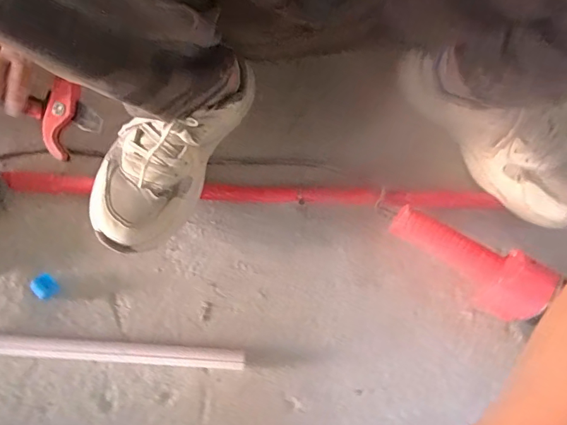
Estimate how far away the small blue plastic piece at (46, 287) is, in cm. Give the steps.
Opposite edges: (29, 287), (60, 287)
True size ≈ 3.4 cm
Size in pixels = 60 - 29 = 31 px
Focal length ≈ 440 px
Distance from the camera = focal length * true size / size in pixels = 440 * 3.4 / 31 = 48.3 cm
